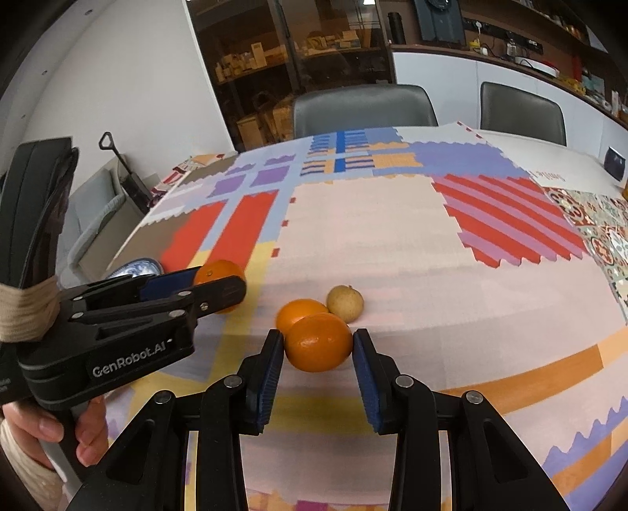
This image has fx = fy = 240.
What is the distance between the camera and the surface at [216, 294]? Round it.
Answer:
14 centimeters
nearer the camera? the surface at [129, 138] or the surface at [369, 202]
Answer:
the surface at [369, 202]
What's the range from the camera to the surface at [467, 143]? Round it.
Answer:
37 centimeters
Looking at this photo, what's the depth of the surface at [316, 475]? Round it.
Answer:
10 centimeters
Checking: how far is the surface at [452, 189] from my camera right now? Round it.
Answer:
26 centimeters
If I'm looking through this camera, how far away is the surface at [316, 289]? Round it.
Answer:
20 centimeters
